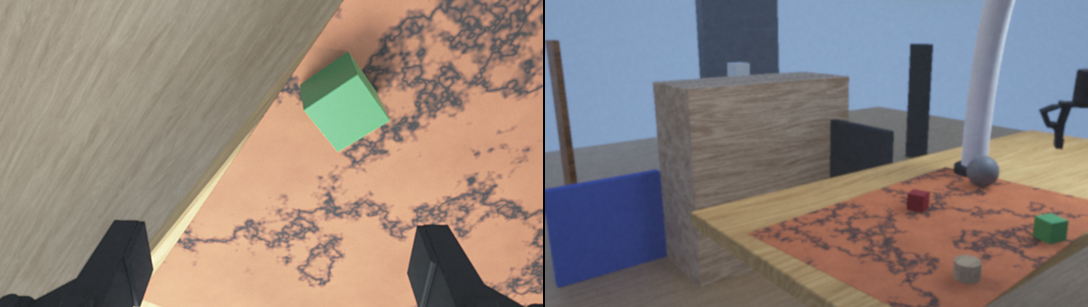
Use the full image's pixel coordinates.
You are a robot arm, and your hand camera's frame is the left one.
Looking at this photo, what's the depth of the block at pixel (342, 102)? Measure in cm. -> 24.1 centimeters.
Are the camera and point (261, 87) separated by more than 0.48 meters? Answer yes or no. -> Yes.
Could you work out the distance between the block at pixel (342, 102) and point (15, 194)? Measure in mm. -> 1328 millimeters.
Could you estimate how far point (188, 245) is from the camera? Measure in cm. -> 34.6 centimeters.
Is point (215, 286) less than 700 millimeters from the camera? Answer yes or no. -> Yes.
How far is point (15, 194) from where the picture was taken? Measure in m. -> 1.308 meters.
